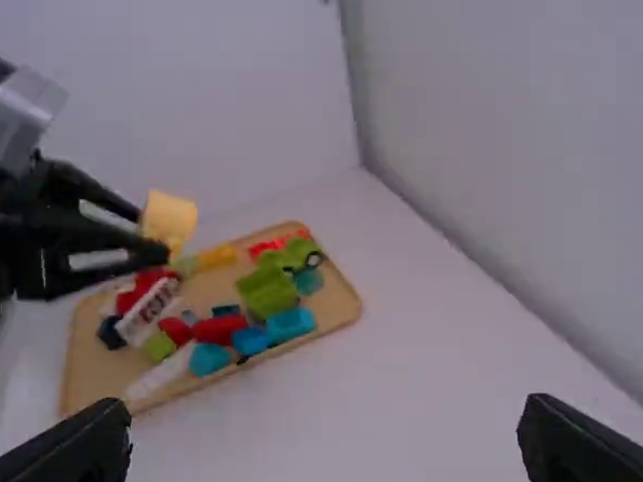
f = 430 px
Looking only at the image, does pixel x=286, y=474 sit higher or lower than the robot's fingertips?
Lower

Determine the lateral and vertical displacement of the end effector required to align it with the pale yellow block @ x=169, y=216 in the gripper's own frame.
Left by 10.3 centimeters, then down by 2.1 centimeters

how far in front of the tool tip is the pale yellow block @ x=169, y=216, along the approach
19.4 centimeters

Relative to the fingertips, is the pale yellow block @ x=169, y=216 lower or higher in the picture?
Higher

